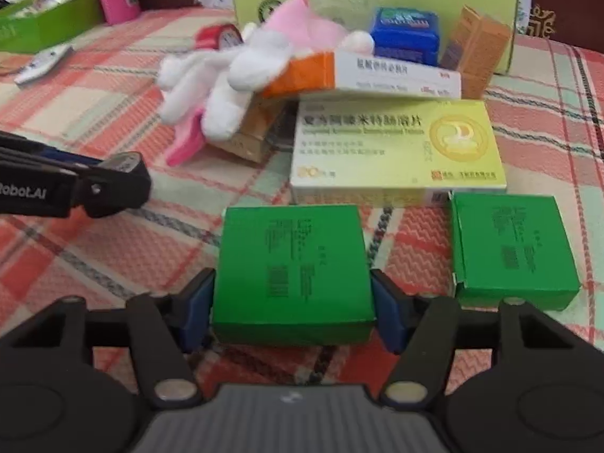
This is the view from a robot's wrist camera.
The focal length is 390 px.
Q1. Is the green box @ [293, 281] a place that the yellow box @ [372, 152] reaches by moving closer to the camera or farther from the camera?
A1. closer

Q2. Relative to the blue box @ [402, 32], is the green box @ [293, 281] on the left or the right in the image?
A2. left

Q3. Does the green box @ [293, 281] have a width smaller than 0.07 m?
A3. yes

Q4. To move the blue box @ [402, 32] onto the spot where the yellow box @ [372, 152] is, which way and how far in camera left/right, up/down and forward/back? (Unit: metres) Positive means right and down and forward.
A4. [-0.036, 0.092, -0.054]

